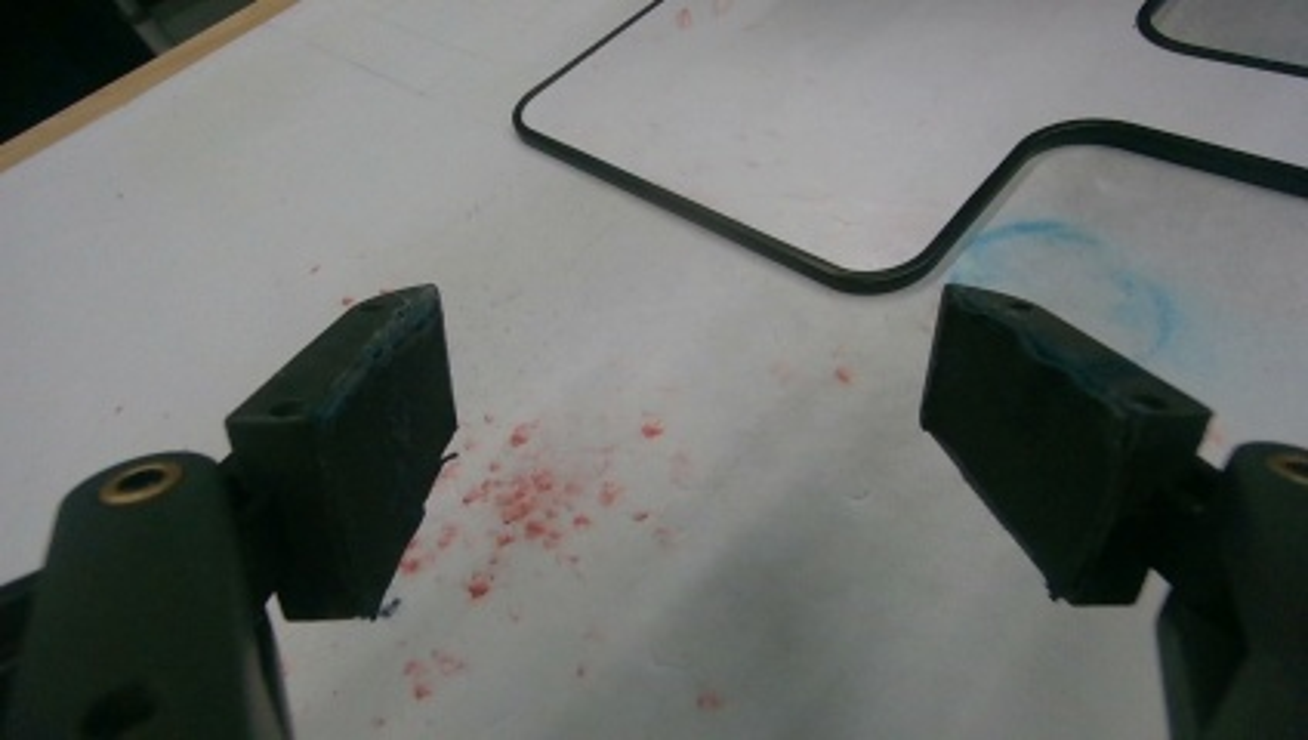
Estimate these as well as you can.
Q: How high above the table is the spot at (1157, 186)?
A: 0.0 in
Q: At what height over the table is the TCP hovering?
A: 1.8 in
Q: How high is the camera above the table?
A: 5.2 in
